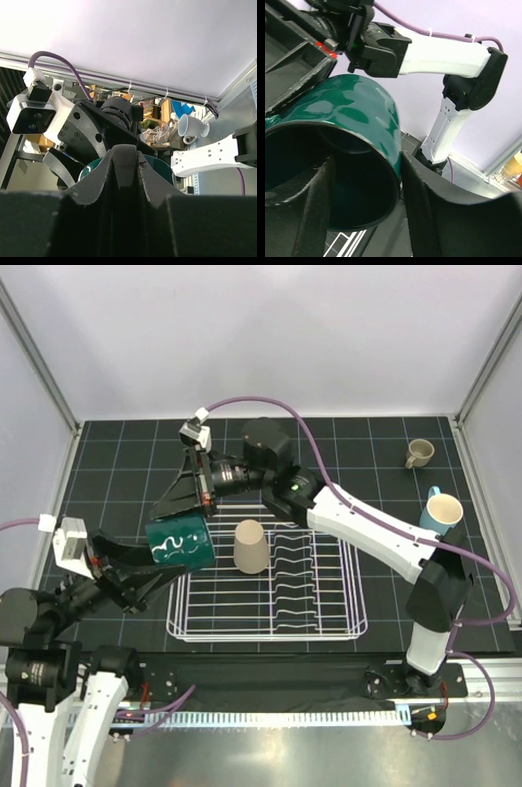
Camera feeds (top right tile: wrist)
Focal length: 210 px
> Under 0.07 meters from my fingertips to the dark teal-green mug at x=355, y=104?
yes
